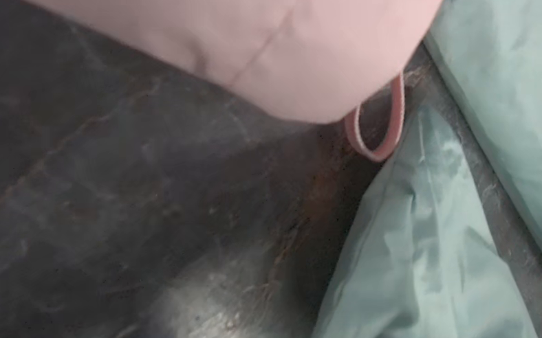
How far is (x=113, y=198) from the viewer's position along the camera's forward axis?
0.106 metres

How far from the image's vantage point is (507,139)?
0.139 m

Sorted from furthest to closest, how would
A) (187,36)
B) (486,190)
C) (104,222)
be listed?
1. (486,190)
2. (104,222)
3. (187,36)

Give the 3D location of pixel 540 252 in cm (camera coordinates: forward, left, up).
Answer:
(19.3, -12.6, -3.7)

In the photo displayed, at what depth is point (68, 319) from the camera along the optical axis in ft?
0.347

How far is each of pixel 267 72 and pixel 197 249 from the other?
4.9 centimetres

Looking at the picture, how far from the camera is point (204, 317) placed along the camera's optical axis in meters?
0.119

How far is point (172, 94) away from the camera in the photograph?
0.109 meters

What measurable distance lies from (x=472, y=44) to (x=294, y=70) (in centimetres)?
6.4

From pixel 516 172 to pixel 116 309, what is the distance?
0.421 ft

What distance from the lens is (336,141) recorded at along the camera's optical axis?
0.432ft

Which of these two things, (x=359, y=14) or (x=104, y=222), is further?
(x=104, y=222)

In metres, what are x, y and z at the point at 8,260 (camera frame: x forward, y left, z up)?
(0.100, 0.046, -0.016)

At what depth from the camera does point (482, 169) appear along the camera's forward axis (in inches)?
6.59

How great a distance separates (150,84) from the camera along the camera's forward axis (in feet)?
0.351

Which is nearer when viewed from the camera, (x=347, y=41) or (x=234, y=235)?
(x=347, y=41)

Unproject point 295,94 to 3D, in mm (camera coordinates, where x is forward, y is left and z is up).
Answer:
(90, -5, 13)

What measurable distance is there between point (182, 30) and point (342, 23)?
2.6cm

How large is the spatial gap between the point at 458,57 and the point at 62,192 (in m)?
0.101

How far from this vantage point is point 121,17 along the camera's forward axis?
76 mm

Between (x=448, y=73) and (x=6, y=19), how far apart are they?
106 mm

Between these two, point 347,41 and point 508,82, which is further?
point 508,82

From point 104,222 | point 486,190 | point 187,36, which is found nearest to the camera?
point 187,36
